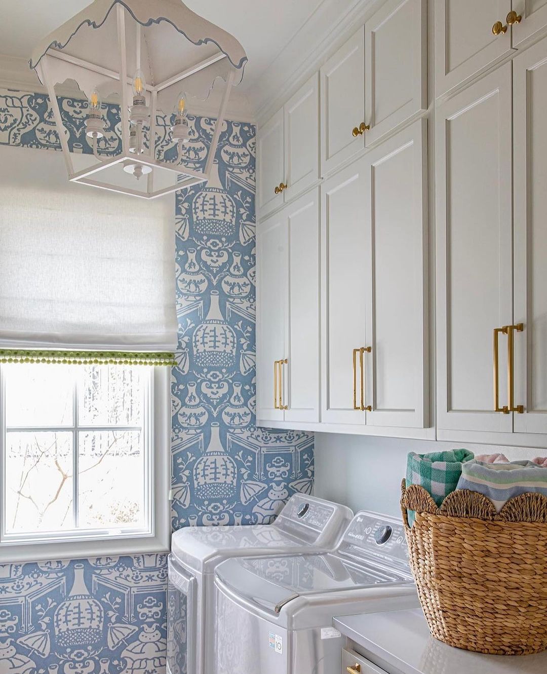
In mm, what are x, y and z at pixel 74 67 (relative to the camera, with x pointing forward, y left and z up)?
(1503, 434, 587)

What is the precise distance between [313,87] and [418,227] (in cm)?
95

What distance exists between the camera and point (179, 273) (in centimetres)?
301

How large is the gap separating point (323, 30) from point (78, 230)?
4.03 feet

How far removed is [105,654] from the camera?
9.09ft

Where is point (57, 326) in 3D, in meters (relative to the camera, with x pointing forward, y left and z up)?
(2.74, 0.86, 0.04)

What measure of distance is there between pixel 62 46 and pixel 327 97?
1.25 m

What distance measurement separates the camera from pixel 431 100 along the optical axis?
5.96ft

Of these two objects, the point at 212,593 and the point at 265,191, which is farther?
the point at 265,191

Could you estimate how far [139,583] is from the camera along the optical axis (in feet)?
9.30

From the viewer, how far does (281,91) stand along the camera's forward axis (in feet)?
9.25

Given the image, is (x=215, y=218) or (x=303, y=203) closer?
(x=303, y=203)

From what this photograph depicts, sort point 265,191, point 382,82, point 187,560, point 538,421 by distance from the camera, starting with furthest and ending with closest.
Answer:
point 265,191 → point 187,560 → point 382,82 → point 538,421

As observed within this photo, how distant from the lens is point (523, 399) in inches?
57.0

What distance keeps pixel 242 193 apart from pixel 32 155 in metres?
0.90

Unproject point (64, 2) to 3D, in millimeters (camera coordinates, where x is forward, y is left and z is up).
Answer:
(2352, 713, 1139)

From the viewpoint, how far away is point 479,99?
1620 millimetres

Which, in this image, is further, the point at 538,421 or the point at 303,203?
the point at 303,203

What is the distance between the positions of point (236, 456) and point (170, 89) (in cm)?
180

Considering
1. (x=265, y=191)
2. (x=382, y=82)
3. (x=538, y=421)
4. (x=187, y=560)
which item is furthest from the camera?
(x=265, y=191)

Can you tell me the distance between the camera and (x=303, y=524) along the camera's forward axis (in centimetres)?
279

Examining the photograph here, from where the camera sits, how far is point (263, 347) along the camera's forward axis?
3.01 meters

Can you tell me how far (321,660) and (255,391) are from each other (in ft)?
4.91
